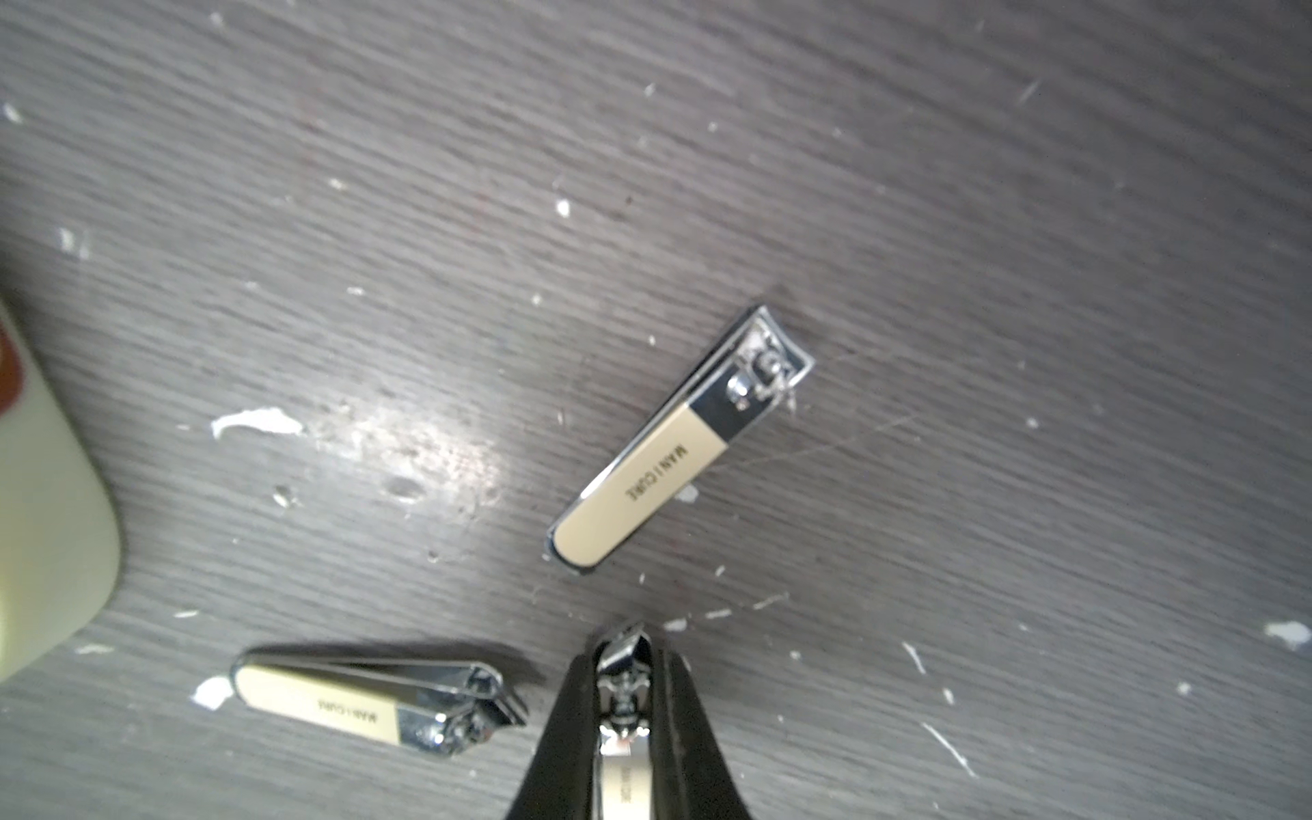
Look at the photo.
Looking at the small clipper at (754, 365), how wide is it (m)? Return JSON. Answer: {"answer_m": 0.012}
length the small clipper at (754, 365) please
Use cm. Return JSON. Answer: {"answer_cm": 5.4}
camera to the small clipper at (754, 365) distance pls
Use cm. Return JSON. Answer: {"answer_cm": 7.4}
